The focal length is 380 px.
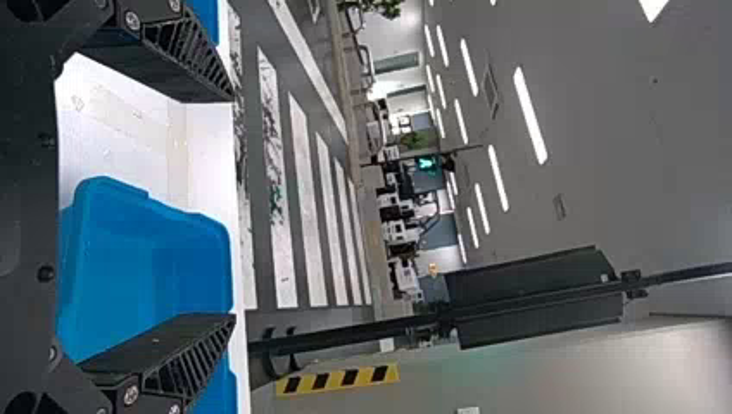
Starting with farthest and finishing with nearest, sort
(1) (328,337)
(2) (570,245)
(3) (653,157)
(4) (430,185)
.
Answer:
(4) (430,185), (2) (570,245), (3) (653,157), (1) (328,337)

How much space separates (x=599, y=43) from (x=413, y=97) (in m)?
5.11

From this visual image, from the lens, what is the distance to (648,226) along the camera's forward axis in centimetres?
270.4

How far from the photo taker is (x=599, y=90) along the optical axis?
3.01 metres

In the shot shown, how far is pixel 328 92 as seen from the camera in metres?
6.28

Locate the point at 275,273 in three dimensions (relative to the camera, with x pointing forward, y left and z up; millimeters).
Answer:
(2739, 705, -499)

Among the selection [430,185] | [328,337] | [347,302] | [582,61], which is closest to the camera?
[328,337]

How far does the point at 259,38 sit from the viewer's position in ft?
11.07

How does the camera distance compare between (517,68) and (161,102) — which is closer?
(161,102)

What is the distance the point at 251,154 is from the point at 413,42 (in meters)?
5.83

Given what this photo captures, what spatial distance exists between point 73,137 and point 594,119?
3611 mm

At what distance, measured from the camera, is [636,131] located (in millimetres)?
2642

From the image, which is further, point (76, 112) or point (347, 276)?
point (347, 276)

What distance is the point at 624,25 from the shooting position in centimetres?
256.8

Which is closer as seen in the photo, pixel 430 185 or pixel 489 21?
pixel 489 21

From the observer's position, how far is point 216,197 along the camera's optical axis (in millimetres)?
673

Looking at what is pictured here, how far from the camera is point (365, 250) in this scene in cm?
685.3

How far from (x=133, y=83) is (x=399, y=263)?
27.369 feet

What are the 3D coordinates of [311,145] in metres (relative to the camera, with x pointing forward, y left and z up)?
(4.438, 0.712, 0.705)

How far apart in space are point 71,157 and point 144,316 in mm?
203

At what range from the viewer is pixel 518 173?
551.1 centimetres

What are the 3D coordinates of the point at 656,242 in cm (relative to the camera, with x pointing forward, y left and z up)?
(264.6, -203.0, -26.5)

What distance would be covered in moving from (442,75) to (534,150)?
315.4 cm
